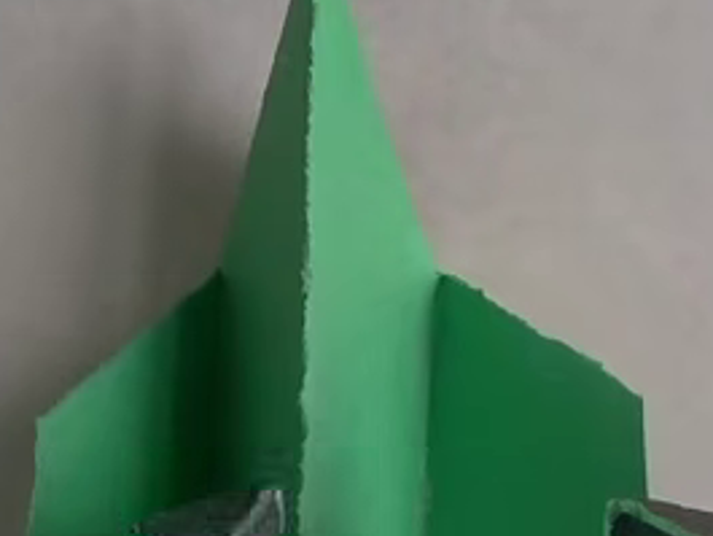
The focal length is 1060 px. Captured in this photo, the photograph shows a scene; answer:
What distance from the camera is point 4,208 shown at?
168 millimetres

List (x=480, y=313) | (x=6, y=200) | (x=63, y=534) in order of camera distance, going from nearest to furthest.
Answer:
1. (x=63, y=534)
2. (x=480, y=313)
3. (x=6, y=200)

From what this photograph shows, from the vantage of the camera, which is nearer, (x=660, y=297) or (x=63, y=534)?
(x=63, y=534)

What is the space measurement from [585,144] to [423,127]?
0.087ft

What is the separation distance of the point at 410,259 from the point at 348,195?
0.019 metres

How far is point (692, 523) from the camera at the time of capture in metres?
0.087

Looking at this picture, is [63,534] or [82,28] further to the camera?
[82,28]

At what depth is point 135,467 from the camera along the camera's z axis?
122mm

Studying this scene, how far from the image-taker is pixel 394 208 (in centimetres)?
14.1

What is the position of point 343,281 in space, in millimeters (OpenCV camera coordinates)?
(-2, 2, 123)

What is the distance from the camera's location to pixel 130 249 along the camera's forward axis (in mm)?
166

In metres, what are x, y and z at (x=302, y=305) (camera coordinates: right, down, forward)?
(-0.006, 0.004, 0.113)

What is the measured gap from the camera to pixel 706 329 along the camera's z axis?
160 mm

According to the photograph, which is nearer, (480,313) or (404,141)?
(480,313)

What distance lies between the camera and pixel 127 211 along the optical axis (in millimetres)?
169

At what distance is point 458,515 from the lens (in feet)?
0.437

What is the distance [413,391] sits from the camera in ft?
0.452

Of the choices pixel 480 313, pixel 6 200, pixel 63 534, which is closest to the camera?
pixel 63 534

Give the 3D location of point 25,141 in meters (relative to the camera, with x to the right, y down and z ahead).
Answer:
(-0.053, -0.020, 0.174)

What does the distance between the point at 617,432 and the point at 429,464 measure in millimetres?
26
